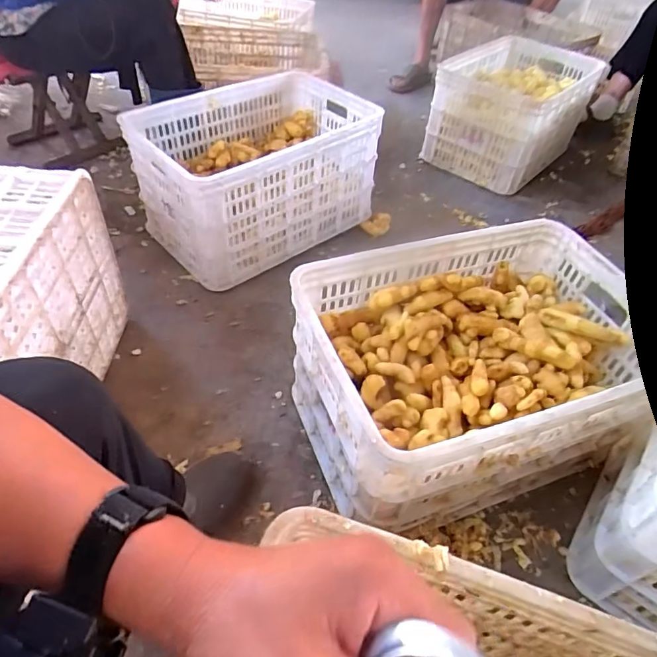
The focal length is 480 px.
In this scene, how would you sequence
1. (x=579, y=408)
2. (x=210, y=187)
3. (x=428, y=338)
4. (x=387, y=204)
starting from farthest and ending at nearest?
(x=387, y=204) > (x=210, y=187) > (x=428, y=338) > (x=579, y=408)

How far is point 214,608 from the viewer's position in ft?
0.616

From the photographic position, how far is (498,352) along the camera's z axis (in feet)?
2.591

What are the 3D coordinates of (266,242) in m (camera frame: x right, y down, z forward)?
(-0.144, -0.199, 1.112)

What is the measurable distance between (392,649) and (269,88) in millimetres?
1325

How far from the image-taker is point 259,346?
3.265ft

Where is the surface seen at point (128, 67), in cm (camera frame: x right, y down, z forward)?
(-50.2, -65.5, 120.4)

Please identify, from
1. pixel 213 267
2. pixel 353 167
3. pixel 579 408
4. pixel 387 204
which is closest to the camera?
pixel 579 408

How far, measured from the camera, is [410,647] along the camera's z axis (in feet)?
0.590

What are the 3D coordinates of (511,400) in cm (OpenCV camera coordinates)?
(26.2, 10.3, 68.5)

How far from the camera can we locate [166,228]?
113.6cm

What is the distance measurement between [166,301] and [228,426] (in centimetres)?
34.8

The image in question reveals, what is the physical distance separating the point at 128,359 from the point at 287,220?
46.9cm

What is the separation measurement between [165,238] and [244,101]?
1.353 ft

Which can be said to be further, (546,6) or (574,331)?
(546,6)

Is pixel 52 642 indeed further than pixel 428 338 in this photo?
No

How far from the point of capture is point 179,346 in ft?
3.224

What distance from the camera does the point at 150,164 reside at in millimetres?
1029

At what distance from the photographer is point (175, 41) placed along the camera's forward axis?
1.182m

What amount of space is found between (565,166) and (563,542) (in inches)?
56.36

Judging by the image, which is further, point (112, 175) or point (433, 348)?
point (112, 175)

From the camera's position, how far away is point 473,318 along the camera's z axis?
0.813 m

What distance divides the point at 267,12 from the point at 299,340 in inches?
65.13
